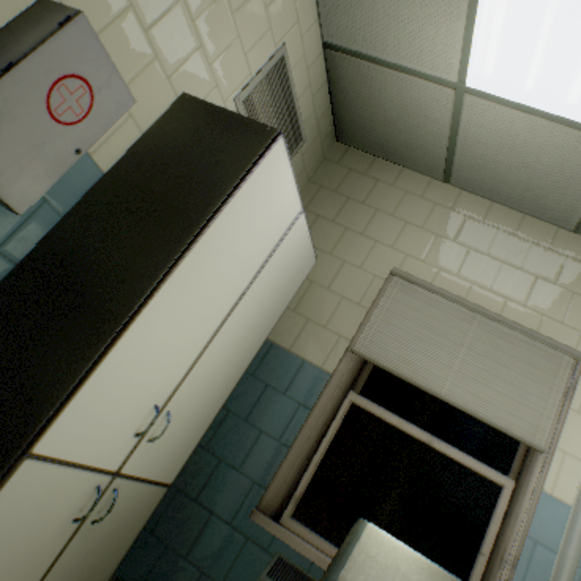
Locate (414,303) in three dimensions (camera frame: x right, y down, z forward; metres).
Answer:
(0.85, 0.08, 3.36)

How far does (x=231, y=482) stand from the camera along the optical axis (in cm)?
318

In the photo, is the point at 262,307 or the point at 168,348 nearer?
the point at 168,348

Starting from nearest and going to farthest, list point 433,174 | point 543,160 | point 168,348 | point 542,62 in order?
point 168,348, point 542,62, point 543,160, point 433,174

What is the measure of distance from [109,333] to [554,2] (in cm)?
238

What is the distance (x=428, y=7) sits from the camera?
2498 mm

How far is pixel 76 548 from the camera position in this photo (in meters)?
2.33

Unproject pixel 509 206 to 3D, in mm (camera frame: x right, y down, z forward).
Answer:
(1623, -629, 3519)

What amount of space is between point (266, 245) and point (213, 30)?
107 cm

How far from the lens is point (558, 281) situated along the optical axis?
129 inches

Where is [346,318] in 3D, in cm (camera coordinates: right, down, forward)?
(40, 17, 345)

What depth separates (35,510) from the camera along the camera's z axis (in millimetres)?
1966

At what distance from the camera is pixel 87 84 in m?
1.75

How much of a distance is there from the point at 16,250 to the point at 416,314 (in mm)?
2273

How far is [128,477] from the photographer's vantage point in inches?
95.5

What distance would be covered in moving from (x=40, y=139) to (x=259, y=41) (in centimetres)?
146

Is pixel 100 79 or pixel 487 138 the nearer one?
pixel 100 79

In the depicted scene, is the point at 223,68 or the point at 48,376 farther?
the point at 223,68

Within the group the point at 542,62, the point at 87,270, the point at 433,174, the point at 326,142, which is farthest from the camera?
the point at 326,142

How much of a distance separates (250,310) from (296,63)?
5.24 feet

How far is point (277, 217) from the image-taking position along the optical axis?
2489 millimetres

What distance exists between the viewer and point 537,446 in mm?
2859

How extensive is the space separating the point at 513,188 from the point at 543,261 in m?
0.55
